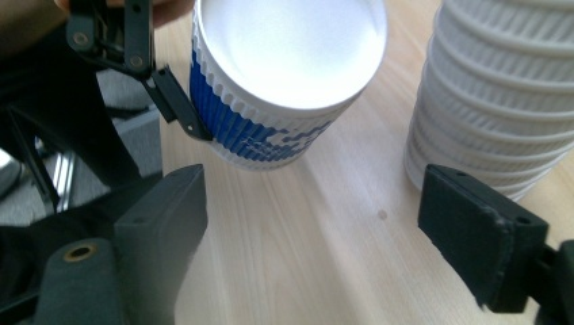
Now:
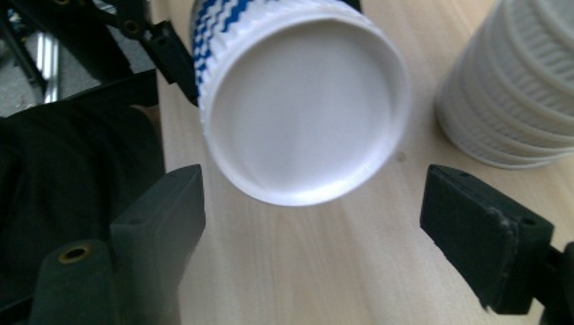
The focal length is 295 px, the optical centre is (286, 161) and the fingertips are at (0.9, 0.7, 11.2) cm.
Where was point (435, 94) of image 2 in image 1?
[402, 156]
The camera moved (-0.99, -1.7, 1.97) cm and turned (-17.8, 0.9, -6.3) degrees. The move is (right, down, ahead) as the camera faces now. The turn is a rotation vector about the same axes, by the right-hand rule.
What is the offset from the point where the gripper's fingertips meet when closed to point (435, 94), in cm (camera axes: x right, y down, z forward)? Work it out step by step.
Match in image 1: (402, 156)
Lens distortion: small
Corrected for the turn = (402, 156) rotated by (17.8, -0.9, 6.3) degrees = (407, 75)
Parallax in x = 407 − 435 = -28 px
Pixels from centre = 407 − 286 = 121 px
Depth = (focal length × move right − pixels from centre × move ahead) ÷ parallax = (295 × (-0.99) − 121 × 1.97) ÷ (-28) = (-292.05 − 238.37) ÷ (-28) = -530.42 ÷ (-28) = 18.9 cm
Right of the camera = (x − centre x) × depth ÷ focal length = (435 − 286) × 18.9 ÷ 295 = 9.5 cm
Down from the camera = (y − centre y) × depth ÷ focal length = (94 − 161) × 18.9 ÷ 295 = -4.3 cm
From the fingertips = (right, down, depth) − fingertips = (9.5, -4.3, 18.9) − (0.9, 0.7, 11.2) = (8.6, -5.0, 7.7) cm
Between the fingers? no
